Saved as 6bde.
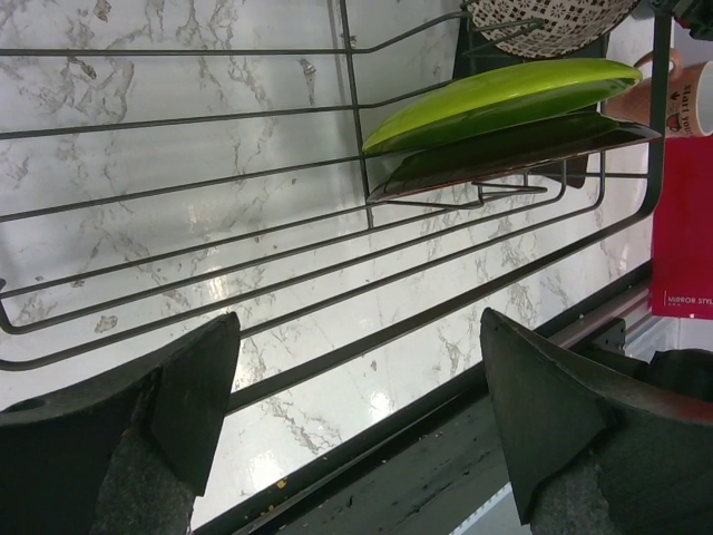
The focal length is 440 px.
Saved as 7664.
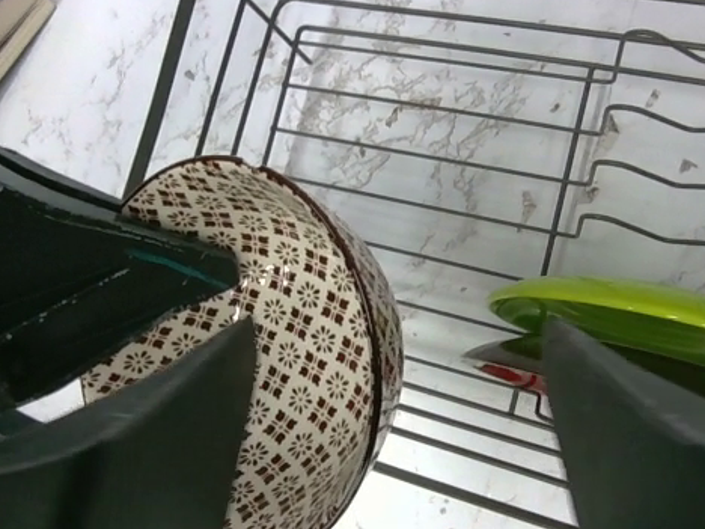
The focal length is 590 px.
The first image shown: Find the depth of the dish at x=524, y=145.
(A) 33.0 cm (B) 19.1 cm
B

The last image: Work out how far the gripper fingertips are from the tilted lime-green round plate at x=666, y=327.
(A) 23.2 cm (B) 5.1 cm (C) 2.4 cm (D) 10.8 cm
D

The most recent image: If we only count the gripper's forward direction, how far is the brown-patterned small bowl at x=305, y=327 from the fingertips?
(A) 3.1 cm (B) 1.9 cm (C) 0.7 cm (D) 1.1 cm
A

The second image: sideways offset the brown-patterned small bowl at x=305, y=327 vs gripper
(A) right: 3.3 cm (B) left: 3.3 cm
B

